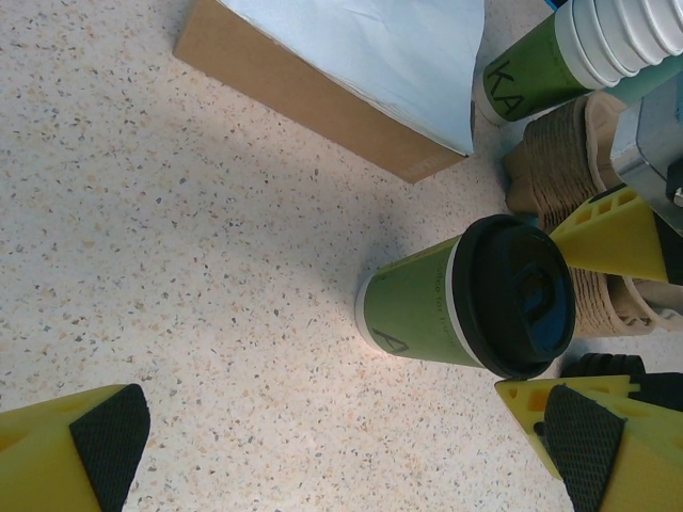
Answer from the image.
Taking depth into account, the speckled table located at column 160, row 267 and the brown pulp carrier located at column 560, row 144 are 13.2 inches apart.
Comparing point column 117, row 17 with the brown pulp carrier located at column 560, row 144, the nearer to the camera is point column 117, row 17.
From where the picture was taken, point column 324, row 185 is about 11.8 inches away.
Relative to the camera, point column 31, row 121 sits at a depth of 8.1 inches.
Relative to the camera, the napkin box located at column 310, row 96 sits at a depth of 10.5 inches.
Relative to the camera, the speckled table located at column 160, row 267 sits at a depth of 8.9 inches.
